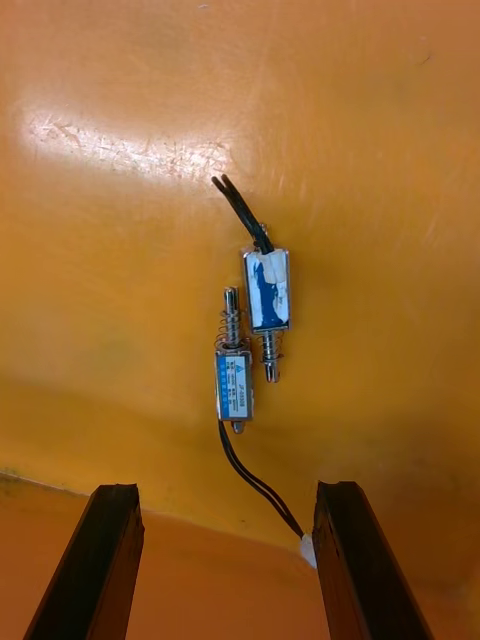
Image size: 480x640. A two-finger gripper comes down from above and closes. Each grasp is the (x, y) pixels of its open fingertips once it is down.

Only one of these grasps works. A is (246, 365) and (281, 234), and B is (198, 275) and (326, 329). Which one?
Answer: B

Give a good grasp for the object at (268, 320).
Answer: [[193, 234], [334, 351]]

